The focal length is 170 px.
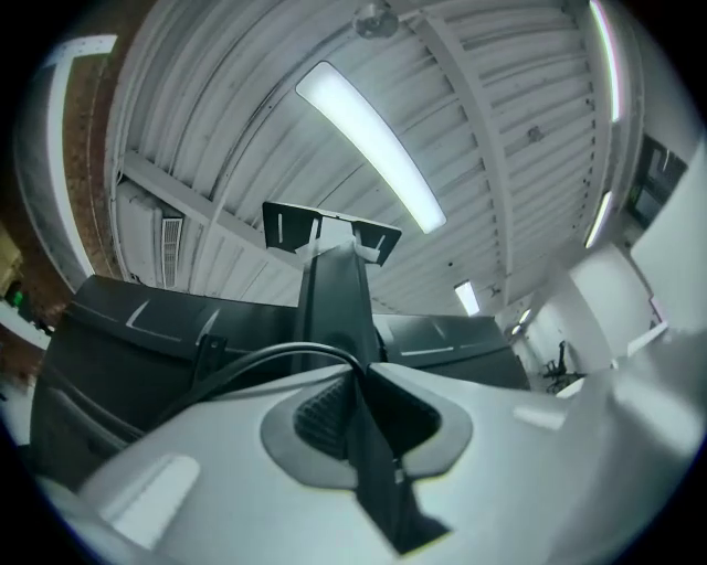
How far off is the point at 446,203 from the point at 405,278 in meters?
1.105

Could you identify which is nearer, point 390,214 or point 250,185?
point 250,185

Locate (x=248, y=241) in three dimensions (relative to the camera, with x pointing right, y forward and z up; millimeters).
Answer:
(-935, 1285, 358)

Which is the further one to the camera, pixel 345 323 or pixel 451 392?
pixel 345 323

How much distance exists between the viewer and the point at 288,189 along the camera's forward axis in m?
1.132

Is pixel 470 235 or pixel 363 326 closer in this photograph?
pixel 363 326

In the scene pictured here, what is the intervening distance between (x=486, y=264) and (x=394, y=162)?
2225 millimetres

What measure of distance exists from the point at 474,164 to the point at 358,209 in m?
1.082

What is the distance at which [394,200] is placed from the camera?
51.41 inches

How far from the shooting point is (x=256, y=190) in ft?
3.577

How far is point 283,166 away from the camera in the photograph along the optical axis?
989 millimetres

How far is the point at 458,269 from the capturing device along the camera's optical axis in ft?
7.080

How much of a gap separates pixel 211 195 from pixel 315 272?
1.609 metres

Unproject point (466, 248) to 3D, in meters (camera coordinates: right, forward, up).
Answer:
(1.398, 1.845, 0.418)

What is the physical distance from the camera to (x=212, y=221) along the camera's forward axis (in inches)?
40.66

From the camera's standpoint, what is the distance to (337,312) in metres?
0.150

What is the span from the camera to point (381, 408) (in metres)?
0.084

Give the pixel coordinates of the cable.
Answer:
(266, 356)
